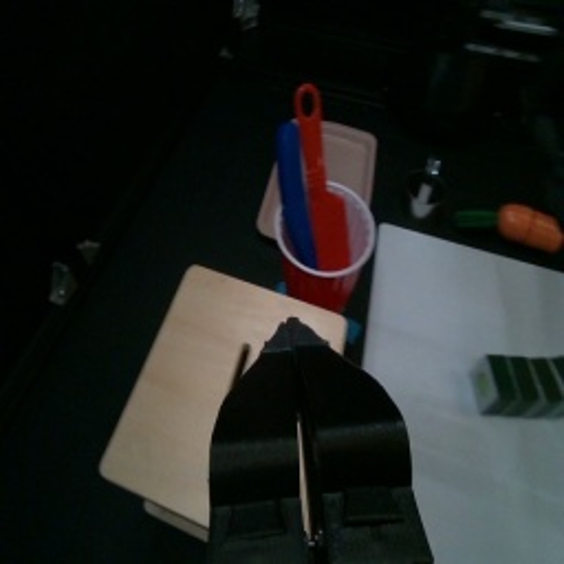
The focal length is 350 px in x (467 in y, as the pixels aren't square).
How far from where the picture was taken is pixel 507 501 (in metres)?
0.307

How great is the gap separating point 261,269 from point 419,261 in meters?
0.204

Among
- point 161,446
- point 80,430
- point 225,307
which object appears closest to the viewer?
point 161,446

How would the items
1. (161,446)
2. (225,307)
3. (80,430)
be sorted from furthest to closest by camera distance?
(80,430) > (225,307) > (161,446)

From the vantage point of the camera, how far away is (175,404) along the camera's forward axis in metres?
0.250

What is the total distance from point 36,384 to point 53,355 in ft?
0.092

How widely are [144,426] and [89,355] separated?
195mm

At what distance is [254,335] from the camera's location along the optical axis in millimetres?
276

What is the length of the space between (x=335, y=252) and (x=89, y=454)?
0.296 meters

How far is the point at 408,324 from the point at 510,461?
0.137 metres

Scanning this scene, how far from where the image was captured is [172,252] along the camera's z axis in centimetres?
45.9

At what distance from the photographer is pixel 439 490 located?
0.312 m

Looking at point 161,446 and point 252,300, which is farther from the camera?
point 252,300

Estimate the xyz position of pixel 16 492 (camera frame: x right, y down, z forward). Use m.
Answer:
(-0.255, 0.149, 0.327)

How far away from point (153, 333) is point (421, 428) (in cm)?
30.3

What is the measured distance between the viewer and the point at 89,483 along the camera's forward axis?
33.0cm

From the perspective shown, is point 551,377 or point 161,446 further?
point 551,377

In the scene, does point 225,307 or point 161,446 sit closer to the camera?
point 161,446

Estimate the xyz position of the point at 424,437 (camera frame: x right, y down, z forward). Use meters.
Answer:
(0.137, 0.112, 0.335)

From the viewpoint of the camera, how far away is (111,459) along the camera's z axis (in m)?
0.232

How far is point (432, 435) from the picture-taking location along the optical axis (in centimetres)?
33.6

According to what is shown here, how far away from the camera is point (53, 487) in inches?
12.94

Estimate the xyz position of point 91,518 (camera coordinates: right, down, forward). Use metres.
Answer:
(-0.178, 0.163, 0.316)
